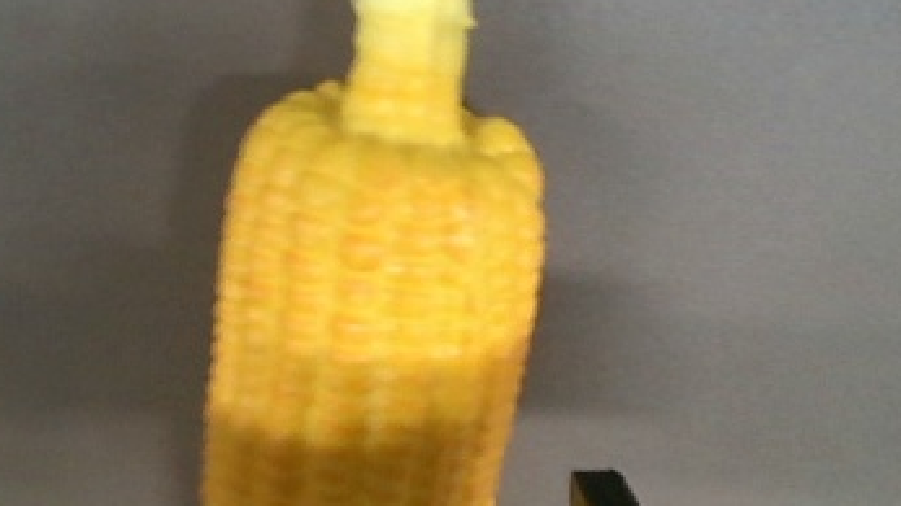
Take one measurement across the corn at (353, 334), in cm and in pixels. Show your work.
Actual size ≈ 4.9 cm
Edges: (216, 319), (526, 353)
Size in pixels = √((526 - 216)² + (353 - 319)²) = 312 px
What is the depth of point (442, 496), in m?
0.155
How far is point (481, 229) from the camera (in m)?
0.146
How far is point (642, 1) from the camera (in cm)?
17.2
